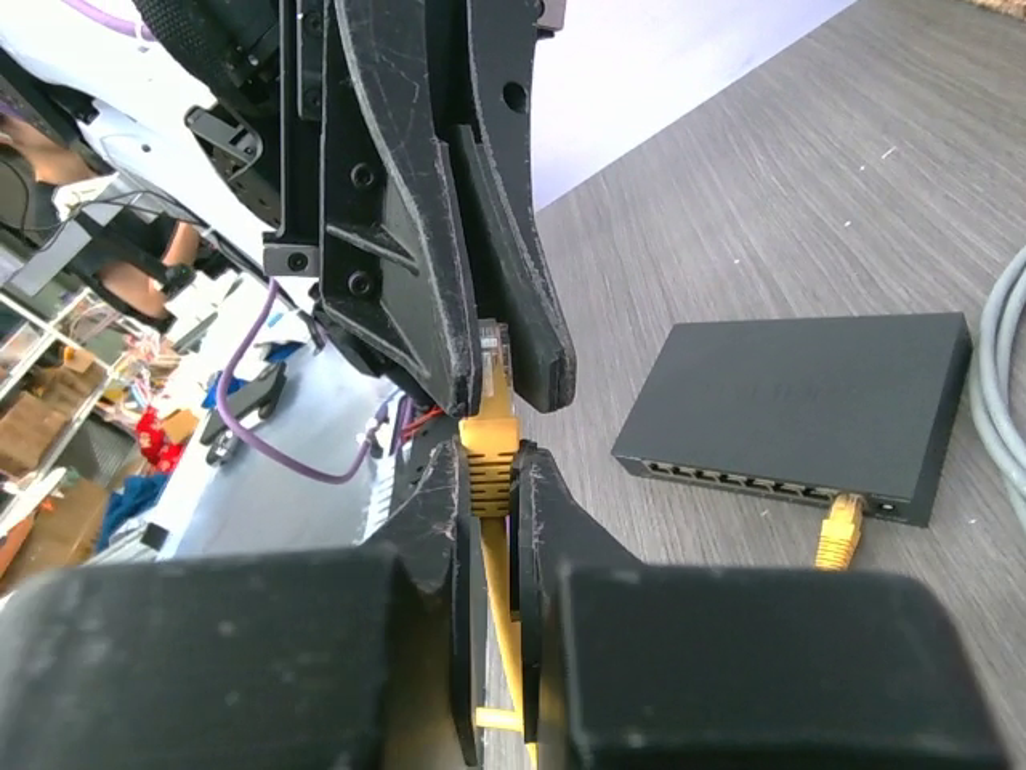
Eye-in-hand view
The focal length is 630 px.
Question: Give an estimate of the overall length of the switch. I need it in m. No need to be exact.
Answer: 0.16

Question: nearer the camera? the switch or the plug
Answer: plug

